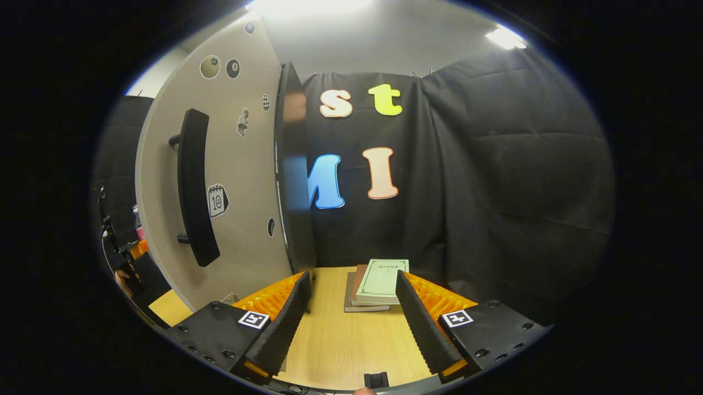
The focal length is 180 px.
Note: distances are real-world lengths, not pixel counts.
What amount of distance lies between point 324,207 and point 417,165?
517 mm

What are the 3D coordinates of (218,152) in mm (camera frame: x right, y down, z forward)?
(-178, -74, 173)

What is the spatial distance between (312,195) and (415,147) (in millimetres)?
593

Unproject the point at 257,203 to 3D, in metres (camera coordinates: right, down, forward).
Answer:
(-0.181, 0.005, 0.296)

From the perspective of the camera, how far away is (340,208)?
2.762 ft

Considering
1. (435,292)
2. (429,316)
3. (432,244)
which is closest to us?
(429,316)

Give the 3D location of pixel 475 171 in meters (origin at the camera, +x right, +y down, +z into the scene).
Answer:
(0.518, -0.140, 0.595)

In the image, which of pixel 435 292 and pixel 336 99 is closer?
pixel 435 292

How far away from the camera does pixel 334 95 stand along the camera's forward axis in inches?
32.37

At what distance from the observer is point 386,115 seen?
0.835 m

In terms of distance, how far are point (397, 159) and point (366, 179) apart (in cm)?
19.9

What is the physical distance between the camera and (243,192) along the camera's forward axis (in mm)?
248

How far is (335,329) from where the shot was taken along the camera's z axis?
398 mm

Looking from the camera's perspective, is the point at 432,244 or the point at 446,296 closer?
the point at 446,296

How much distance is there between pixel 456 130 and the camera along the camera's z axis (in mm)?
639

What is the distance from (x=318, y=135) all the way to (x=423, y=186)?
0.604 meters

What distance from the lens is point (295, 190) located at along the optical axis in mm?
489

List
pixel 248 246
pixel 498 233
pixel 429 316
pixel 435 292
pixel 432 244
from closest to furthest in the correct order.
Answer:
1. pixel 429 316
2. pixel 435 292
3. pixel 248 246
4. pixel 498 233
5. pixel 432 244

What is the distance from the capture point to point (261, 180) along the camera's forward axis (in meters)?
0.311

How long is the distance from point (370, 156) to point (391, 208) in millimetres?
311

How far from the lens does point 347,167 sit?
84.1 centimetres

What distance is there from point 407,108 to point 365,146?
1.231 feet

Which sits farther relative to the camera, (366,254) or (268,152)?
(366,254)
